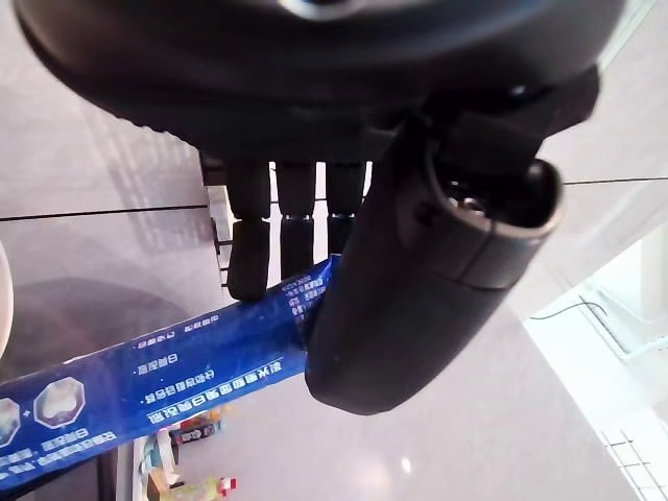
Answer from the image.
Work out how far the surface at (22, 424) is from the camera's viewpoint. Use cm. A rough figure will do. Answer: It's 9 centimetres away.
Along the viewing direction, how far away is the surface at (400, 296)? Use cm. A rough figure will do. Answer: Around 6 centimetres.
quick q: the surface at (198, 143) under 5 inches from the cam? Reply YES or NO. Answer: YES
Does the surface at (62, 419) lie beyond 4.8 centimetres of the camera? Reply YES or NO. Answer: YES
